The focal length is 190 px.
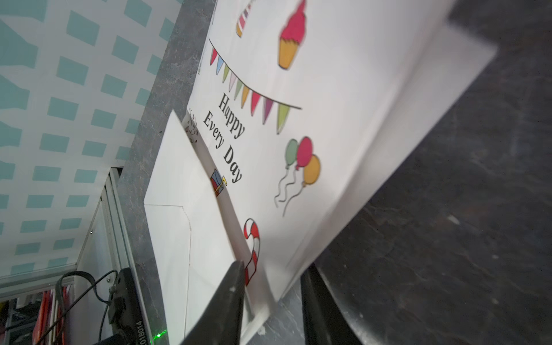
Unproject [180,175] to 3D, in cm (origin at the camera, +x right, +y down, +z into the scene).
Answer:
(-9.5, 0.8, 20.0)

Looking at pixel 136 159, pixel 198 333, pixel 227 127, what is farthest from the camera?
pixel 136 159

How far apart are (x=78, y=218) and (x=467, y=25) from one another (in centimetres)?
63.0

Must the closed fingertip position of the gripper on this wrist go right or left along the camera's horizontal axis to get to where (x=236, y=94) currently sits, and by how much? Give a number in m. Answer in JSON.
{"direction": "left", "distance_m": 0.029}

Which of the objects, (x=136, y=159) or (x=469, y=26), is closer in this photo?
(x=469, y=26)

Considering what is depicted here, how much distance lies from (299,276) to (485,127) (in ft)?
0.377

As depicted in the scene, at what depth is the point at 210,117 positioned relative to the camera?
185mm

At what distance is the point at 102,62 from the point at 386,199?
0.427 m

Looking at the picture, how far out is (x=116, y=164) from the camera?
40.6 cm

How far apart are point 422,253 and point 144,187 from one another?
1.080 feet

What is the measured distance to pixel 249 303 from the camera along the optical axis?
0.445 feet

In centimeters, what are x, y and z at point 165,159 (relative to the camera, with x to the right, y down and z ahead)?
(-12.8, -0.8, 23.3)

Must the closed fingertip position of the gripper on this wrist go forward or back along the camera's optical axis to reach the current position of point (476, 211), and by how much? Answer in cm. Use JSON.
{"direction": "back", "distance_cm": 1.7}

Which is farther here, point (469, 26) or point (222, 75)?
point (222, 75)

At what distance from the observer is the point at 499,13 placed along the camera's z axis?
79mm

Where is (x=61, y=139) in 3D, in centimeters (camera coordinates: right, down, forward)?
(-36.1, -4.3, 33.0)

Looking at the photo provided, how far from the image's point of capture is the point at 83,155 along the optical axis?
1.188 feet

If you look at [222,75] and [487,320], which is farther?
[222,75]

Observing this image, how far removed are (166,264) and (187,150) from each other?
0.122 meters

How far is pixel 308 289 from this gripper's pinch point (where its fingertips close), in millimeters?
24

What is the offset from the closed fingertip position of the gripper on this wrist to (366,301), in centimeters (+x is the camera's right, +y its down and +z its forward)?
(4.7, 1.3, 0.2)

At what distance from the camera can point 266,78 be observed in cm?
12.7

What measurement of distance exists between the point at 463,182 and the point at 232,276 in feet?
0.341

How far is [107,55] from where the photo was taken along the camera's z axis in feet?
1.008

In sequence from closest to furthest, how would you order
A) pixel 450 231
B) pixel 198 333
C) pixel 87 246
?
pixel 198 333, pixel 450 231, pixel 87 246

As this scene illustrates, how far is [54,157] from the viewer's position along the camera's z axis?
0.337 m

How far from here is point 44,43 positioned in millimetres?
264
